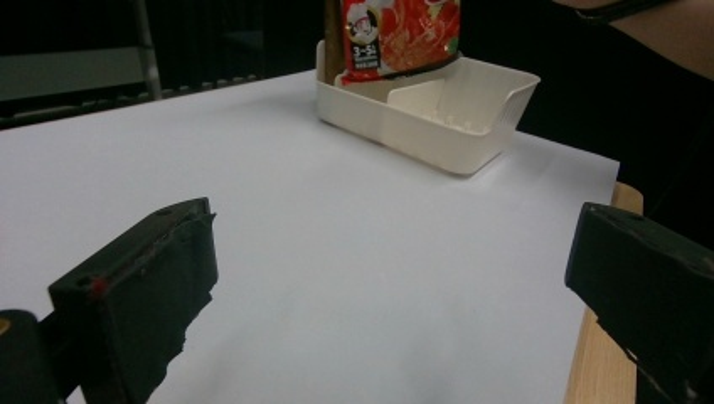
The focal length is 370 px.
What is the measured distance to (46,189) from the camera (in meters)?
0.28

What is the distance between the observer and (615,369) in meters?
0.21

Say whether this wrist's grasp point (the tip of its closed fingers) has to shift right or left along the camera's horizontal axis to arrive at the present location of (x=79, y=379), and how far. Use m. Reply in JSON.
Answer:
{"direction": "left", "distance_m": 0.053}

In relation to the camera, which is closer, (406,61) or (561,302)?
(561,302)

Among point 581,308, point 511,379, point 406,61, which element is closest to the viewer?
point 511,379

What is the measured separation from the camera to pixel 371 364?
19.1cm

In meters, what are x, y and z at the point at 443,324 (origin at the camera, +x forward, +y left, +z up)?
(0.219, -0.052, -0.073)

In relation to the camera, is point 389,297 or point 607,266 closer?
point 607,266

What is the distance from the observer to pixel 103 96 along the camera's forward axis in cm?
189.2

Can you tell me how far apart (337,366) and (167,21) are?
2.40 metres

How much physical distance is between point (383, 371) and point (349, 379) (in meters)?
0.02

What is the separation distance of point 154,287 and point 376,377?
0.15m

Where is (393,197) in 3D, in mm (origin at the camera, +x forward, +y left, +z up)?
(332, -32, 4)

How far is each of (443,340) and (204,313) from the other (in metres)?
0.14

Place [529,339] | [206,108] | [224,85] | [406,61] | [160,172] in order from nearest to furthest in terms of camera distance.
[529,339] < [160,172] < [406,61] < [206,108] < [224,85]

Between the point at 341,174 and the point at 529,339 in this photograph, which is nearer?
the point at 529,339

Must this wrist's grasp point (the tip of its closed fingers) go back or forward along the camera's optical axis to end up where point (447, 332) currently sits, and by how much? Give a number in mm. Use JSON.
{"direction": "forward", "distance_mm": 100}

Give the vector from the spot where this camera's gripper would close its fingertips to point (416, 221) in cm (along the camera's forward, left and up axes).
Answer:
(19.2, -4.0, -0.8)

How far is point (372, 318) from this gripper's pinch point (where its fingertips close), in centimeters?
11.9

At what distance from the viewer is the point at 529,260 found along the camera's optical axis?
0.28 meters

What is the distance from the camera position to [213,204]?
292 mm

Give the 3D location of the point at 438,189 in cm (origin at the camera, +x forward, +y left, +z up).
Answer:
(35.6, -7.9, 1.3)

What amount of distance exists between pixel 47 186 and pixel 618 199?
56.2 centimetres

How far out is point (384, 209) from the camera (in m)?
0.32

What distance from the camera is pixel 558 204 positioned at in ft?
1.18

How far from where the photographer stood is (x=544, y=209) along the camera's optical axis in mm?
347

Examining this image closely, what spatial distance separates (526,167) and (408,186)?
0.17m
